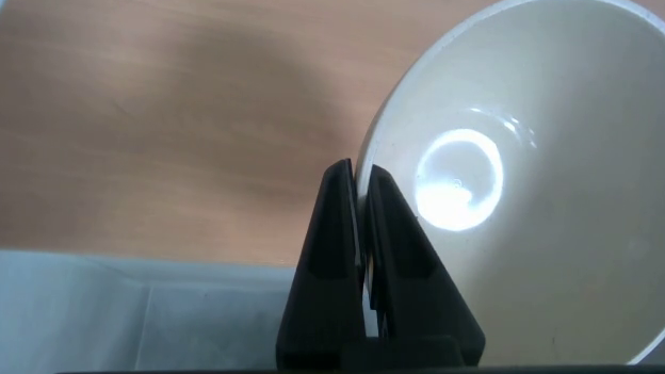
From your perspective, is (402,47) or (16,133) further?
(402,47)

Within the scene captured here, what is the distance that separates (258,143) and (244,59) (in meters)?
0.077

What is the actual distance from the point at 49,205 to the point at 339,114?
229mm

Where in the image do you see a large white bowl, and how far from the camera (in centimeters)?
(524, 187), 19.7 centimeters

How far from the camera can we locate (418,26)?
14.40 inches

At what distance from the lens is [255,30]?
309mm

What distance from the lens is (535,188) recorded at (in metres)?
0.196

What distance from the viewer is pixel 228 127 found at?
283 millimetres

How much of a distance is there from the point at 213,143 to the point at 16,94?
5.49 inches

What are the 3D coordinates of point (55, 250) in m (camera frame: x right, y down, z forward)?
(-0.186, 0.043, 0.231)

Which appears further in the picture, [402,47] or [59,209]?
[402,47]

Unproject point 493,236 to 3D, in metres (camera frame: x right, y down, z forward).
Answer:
(0.093, 0.028, 0.200)

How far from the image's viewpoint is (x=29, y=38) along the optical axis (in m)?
0.259

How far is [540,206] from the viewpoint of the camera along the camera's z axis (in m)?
0.196

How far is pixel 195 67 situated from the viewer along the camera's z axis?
28.6 centimetres

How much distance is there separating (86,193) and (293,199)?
0.485 ft

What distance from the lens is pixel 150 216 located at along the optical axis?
0.252m
